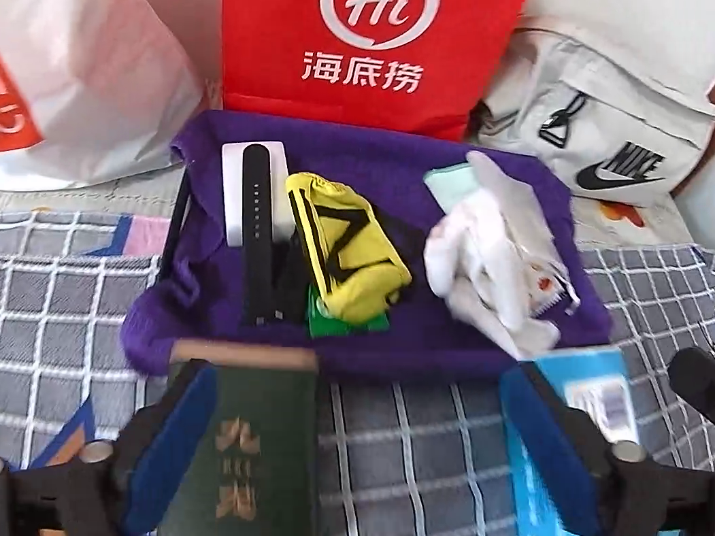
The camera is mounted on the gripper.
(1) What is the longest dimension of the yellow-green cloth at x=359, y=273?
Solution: Around 11.3 centimeters, longest side.
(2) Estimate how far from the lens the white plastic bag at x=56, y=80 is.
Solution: The camera is 18.4 centimeters from the white plastic bag at x=56, y=80.
